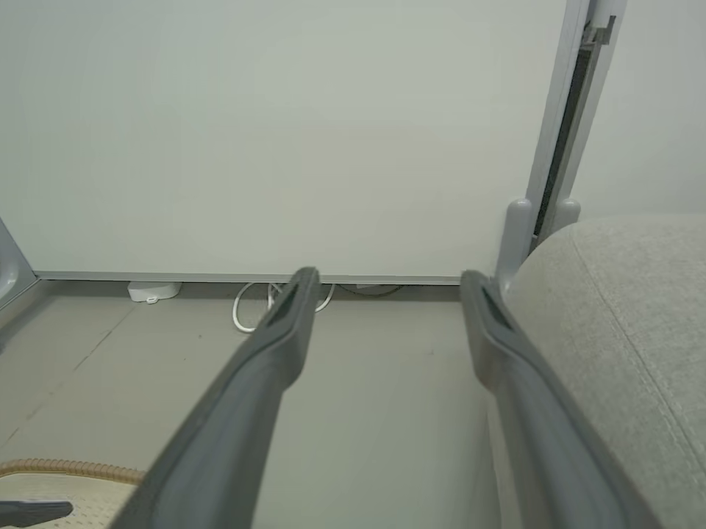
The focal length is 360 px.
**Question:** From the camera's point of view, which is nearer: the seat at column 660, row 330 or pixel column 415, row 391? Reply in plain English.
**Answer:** Of the seat at column 660, row 330 and pixel column 415, row 391, nearest the camera position is the seat at column 660, row 330.

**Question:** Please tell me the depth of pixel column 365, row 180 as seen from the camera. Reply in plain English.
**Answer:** From where the picture was taken, pixel column 365, row 180 is about 58.4 cm away.

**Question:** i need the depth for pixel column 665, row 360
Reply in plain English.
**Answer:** Along the camera's viewing axis, pixel column 665, row 360 is 17.4 cm out.

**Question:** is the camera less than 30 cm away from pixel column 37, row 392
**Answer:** No

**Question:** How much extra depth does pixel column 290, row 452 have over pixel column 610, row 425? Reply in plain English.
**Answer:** Relative to pixel column 610, row 425, pixel column 290, row 452 is further back by 33.0 cm.

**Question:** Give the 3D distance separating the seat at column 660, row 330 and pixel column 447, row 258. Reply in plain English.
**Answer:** The straight-line distance between the seat at column 660, row 330 and pixel column 447, row 258 is 46.8 cm.

